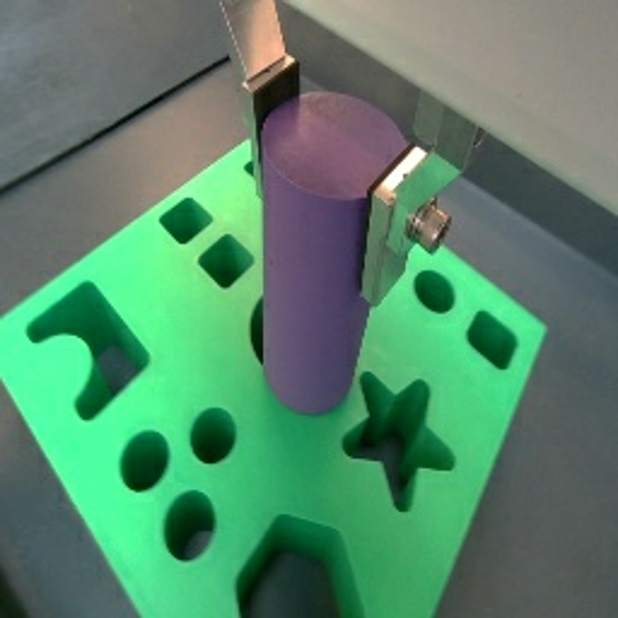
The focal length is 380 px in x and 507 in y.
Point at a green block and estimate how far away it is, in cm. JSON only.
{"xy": [126, 414], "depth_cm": 17.9}
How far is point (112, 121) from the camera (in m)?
0.363
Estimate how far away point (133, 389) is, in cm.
18.6
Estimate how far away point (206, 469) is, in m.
0.171
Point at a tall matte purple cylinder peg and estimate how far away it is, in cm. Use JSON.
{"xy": [322, 153], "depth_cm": 12.2}
